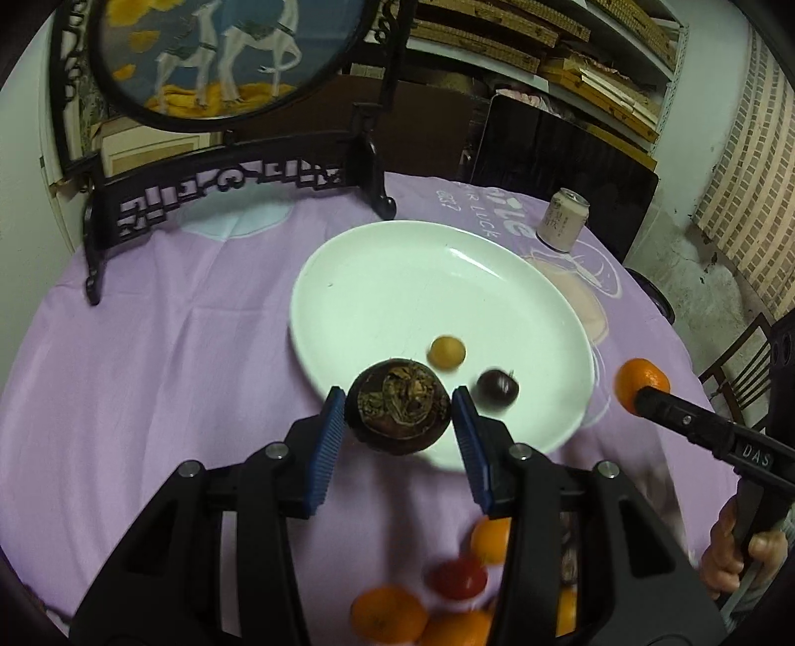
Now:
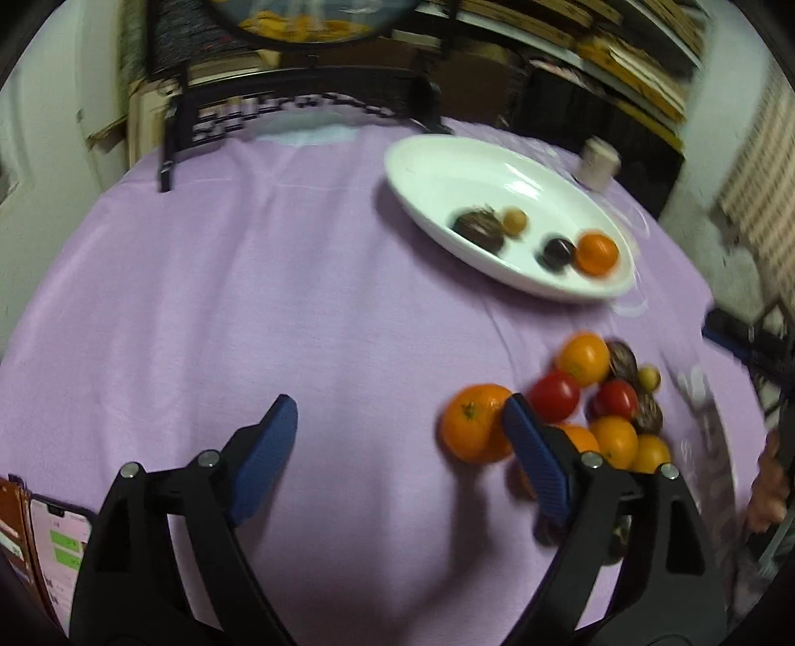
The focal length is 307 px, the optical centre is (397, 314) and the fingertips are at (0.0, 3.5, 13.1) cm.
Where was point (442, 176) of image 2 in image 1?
[371, 283]
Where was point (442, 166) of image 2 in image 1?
[372, 267]
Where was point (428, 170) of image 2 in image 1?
[354, 278]
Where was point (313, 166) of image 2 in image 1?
[233, 275]
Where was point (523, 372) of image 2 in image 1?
[435, 548]
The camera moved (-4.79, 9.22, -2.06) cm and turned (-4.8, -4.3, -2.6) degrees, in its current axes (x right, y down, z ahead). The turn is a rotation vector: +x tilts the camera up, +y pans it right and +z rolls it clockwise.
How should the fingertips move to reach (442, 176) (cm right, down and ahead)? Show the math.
In image 1: (371, 283)
Lens distortion: too large to triangulate
Depth by eye: about 29.8 cm
Right of the camera: about 4.7 cm
Down from the camera: about -14.6 cm
Offset = (right, down, depth) - fingertips = (4.7, -14.6, 29.8) - (0.0, 3.5, 13.1) = (4.7, -18.1, 16.7) cm
Is that point where the fingertips would close? no
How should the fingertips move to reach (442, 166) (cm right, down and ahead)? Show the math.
In image 1: (372, 267)
Lens distortion: too large to triangulate
Depth by eye: about 30.6 cm
Right of the camera: about 5.0 cm
Down from the camera: about -16.3 cm
Offset = (right, down, depth) - fingertips = (5.0, -16.3, 30.6) - (0.0, 3.5, 13.1) = (5.0, -19.8, 17.5) cm
Is that point where the fingertips would close? no
